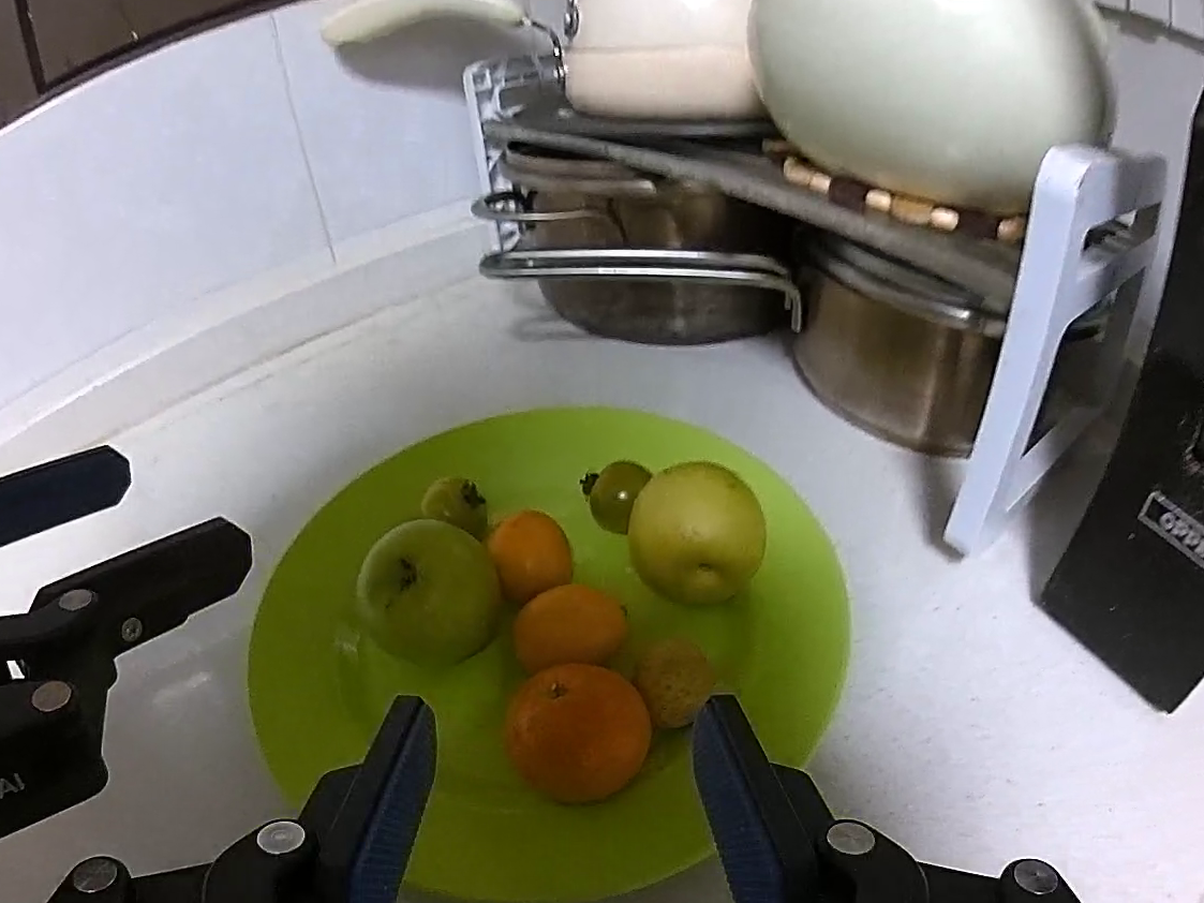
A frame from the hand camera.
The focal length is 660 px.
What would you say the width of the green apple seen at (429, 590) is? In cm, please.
4.9

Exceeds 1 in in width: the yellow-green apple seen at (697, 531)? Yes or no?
yes

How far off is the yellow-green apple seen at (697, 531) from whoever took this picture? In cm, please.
21.4

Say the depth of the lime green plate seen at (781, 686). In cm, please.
20.1

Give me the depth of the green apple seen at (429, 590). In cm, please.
20.7

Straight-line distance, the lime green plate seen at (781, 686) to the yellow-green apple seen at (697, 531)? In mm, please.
58

